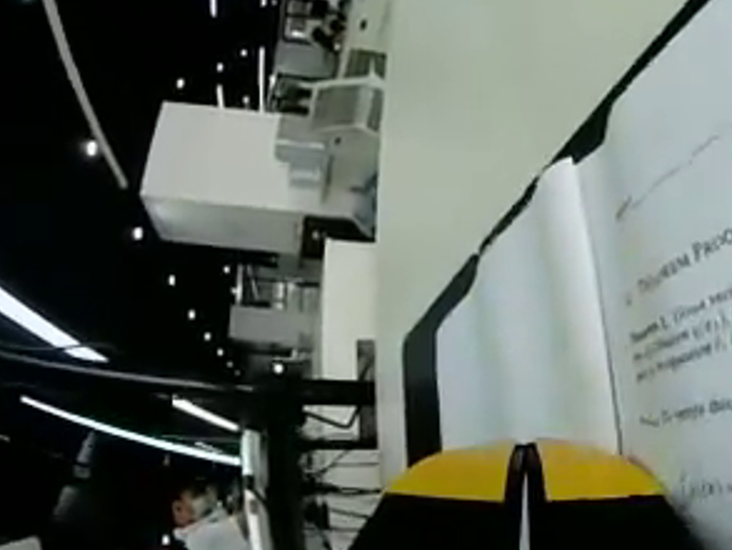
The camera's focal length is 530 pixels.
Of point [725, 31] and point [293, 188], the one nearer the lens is point [725, 31].
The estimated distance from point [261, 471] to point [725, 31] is 49.8 cm.
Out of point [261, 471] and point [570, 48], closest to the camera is point [570, 48].
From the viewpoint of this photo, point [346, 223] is 434.0 cm away.
